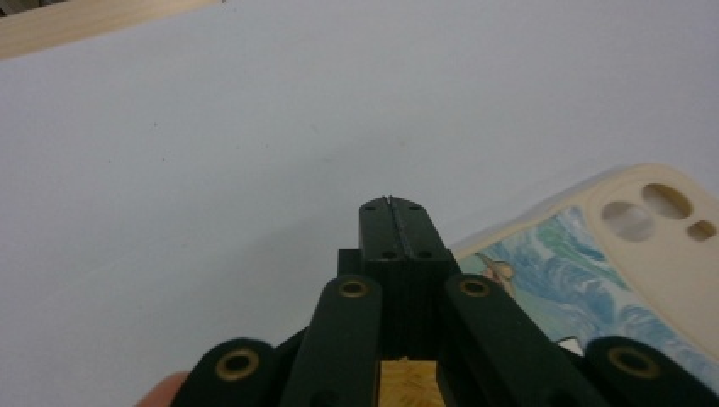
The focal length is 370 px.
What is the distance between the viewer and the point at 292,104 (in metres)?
0.194

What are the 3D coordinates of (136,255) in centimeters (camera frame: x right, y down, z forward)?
(-9.1, 2.1, 14.8)

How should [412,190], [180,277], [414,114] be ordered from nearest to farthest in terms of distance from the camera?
[180,277] → [412,190] → [414,114]

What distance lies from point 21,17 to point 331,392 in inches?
13.97

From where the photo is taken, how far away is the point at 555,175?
0.562 feet

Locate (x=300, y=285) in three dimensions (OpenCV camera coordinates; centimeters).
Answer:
(-2.3, 3.2, 14.3)

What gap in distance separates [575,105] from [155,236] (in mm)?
215

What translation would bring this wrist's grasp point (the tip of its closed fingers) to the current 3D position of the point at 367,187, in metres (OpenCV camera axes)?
(-0.006, -0.015, 0.053)

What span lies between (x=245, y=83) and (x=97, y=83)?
0.265 feet

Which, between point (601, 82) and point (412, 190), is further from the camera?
point (601, 82)

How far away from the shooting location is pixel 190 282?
0.143 meters

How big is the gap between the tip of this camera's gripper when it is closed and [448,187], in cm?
6.4

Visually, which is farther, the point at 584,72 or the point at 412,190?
the point at 584,72

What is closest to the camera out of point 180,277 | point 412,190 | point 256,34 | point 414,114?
point 180,277

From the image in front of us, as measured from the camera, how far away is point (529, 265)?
140 millimetres

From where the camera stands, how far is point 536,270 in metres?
0.139

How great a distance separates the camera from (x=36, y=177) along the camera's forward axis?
16.8cm

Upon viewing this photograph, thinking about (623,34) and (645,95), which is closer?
(645,95)

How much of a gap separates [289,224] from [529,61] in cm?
16.8

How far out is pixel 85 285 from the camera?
5.58 inches

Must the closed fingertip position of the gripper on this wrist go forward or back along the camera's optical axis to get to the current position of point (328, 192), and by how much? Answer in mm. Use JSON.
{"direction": "forward", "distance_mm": 52}

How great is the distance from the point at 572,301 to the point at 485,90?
118mm

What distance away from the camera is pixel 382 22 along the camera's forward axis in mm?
231

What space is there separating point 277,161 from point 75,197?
90mm

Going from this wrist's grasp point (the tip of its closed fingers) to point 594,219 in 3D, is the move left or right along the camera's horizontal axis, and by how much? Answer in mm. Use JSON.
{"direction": "right", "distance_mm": 92}

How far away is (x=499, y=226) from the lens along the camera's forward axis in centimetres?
15.7

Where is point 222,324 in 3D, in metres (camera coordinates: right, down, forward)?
(-0.050, 0.044, 0.135)
